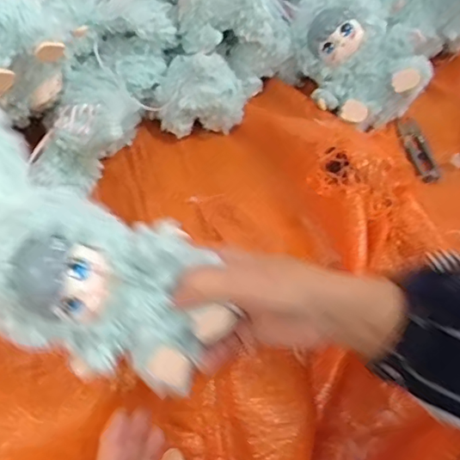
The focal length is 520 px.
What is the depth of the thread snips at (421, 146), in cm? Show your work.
Edges: (403, 118), (433, 183)
Real span ≈ 7.4 cm
Apparent span = √((433 − 403)² + (183 − 118)²) = 72 px
Depth = focal length × real span / apparent span = 520 × 7.4 / 72 = 53.4 cm
